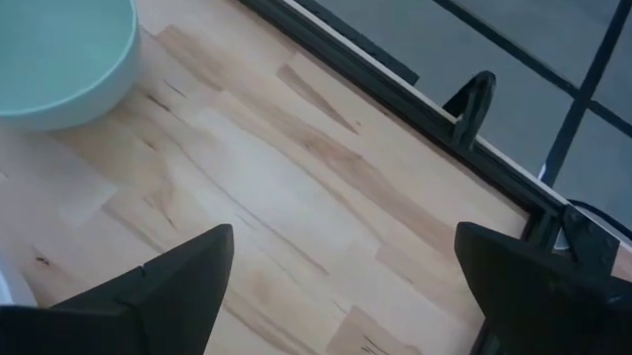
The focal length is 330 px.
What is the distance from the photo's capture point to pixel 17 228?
0.250m

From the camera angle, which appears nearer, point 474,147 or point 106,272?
point 106,272

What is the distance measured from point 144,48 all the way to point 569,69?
2.090 m

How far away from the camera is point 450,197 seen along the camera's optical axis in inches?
13.12

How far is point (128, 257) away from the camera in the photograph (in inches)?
10.19

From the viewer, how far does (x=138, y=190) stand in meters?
0.277

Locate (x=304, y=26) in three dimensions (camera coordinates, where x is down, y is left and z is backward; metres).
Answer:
(-0.159, 0.012, -0.348)

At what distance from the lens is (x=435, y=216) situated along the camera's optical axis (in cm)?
32.3

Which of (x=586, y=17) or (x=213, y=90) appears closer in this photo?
(x=213, y=90)

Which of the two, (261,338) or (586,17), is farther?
(586,17)

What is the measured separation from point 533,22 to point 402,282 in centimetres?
206.6

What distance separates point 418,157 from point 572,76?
6.235ft

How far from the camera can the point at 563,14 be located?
185.3cm

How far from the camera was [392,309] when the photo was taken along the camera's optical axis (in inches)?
11.24

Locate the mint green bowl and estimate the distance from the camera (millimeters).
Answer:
[49, 55], 296 millimeters

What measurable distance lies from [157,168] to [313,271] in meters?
0.163

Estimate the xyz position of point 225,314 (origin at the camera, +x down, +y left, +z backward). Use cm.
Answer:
(10.9, 7.1, -25.9)

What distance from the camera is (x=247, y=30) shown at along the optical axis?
0.351m
